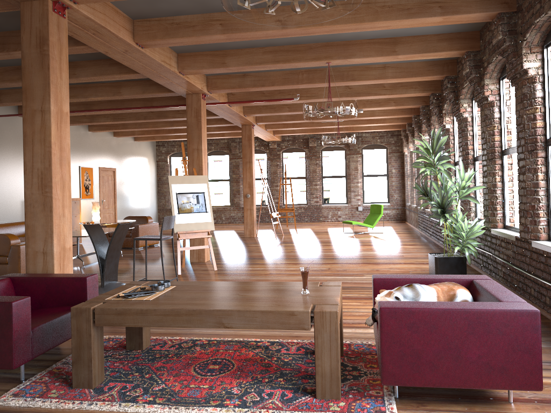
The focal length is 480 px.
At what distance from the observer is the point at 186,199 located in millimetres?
7824

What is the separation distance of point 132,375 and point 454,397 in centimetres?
213

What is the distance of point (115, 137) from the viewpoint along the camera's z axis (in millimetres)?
15403

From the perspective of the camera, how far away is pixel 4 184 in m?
10.4

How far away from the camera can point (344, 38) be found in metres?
6.70

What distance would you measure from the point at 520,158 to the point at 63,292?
4.78 metres

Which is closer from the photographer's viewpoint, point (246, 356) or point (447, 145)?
point (246, 356)

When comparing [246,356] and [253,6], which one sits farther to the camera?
[246,356]

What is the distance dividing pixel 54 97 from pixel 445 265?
5.20 metres

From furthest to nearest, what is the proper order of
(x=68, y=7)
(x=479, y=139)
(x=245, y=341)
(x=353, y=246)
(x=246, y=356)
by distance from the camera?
1. (x=353, y=246)
2. (x=479, y=139)
3. (x=68, y=7)
4. (x=245, y=341)
5. (x=246, y=356)

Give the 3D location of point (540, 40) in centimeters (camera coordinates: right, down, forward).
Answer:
(271, -147, 487)

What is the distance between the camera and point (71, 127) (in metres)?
13.0

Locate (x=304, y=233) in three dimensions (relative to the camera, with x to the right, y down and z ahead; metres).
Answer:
(0.84, 1.42, 13.91)

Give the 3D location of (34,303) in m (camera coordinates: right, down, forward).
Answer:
(-2.07, 1.02, 4.08)

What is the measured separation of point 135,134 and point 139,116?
329 centimetres

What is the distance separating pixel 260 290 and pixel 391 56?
4.49 metres

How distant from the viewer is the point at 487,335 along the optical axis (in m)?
2.63

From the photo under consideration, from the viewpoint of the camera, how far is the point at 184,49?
23.1 feet

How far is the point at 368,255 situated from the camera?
29.7ft

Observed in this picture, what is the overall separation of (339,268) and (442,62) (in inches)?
152

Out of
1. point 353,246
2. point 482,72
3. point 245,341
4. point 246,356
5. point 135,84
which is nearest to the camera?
point 246,356

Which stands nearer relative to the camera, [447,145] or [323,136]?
[447,145]

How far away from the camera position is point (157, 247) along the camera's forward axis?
37.2 feet
